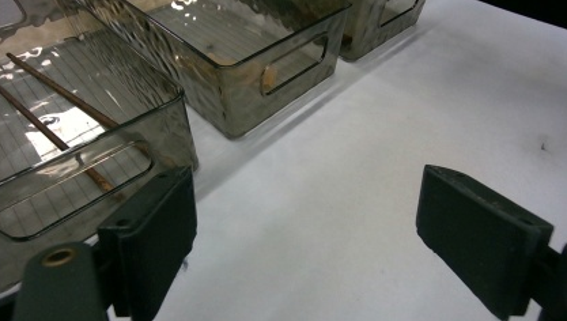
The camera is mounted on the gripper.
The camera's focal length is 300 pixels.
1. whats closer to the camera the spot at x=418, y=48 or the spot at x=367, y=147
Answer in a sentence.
It looks like the spot at x=367, y=147 is nearer.
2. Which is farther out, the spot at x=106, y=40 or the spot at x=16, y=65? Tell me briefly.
The spot at x=16, y=65, by depth.
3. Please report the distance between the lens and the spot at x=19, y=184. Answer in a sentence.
It's about 14.3 cm away.
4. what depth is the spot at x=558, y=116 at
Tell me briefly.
Roughly 30.1 cm from the viewpoint.
